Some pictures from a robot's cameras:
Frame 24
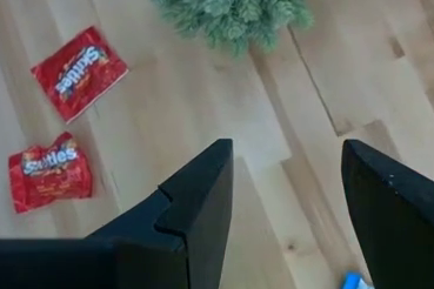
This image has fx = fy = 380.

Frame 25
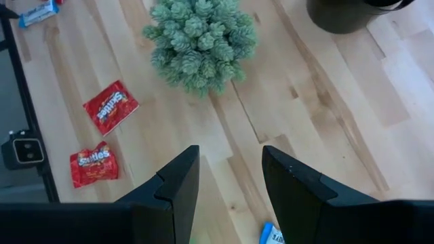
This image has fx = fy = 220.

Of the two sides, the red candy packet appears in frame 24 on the left.
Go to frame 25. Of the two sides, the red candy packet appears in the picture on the left.
